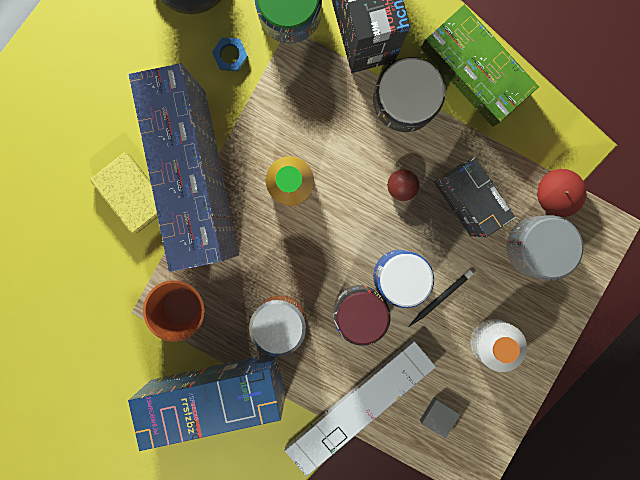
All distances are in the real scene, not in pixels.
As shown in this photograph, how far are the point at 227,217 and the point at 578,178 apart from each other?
0.429 meters

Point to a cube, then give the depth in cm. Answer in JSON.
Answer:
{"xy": [439, 417], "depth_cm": 164.9}

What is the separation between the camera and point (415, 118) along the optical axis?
156.0 cm

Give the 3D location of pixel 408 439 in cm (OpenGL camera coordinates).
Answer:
(11.1, -25.0, -168.4)

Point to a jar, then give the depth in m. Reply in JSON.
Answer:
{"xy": [408, 94], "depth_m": 1.560}

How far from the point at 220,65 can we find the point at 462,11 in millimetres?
304

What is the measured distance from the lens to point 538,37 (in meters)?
2.488

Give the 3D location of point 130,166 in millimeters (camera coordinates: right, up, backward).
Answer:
(-232, 90, -1646)

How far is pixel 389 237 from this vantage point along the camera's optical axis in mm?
1682

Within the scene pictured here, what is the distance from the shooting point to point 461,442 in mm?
1684

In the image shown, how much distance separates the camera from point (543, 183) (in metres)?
1.641

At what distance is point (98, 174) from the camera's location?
1.646 meters

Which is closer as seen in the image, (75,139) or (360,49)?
(360,49)

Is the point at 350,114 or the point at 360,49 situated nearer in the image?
the point at 360,49

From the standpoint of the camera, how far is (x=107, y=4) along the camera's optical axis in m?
1.679

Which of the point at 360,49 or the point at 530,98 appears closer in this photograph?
the point at 360,49

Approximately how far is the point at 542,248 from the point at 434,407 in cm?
24.5

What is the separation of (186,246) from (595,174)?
4.232 feet

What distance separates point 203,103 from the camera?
1.593 meters
